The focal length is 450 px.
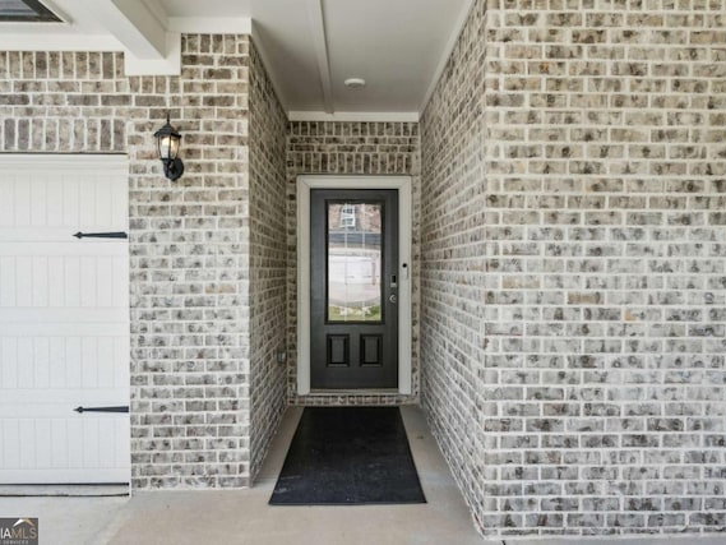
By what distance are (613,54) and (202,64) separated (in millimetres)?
2329

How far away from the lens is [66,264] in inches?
120

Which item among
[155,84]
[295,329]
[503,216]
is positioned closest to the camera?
[503,216]

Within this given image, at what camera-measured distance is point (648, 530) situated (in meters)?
2.34

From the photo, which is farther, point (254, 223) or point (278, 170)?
point (278, 170)

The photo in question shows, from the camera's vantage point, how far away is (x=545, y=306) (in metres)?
2.30

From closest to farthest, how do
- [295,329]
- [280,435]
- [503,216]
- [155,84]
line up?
[503,216] → [155,84] → [280,435] → [295,329]

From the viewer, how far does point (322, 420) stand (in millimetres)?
4080

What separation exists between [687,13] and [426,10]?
1350mm

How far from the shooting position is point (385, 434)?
373 centimetres

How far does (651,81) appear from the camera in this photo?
230 cm

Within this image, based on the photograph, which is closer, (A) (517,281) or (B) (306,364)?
(A) (517,281)

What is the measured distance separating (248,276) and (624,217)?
2150mm

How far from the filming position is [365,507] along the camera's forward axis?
2.62 meters

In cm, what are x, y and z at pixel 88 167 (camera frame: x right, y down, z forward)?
(-180, -69, 299)

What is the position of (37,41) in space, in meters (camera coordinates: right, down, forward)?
(-2.01, -1.43, 2.82)

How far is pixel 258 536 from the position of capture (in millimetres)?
2354

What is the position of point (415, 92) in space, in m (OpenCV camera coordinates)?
(0.46, -1.59, 4.01)

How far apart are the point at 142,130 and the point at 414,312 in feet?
9.27

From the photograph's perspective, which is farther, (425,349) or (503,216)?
(425,349)

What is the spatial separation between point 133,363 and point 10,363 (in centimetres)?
94

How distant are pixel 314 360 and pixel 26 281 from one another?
2478 mm

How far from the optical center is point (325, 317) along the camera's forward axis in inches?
181
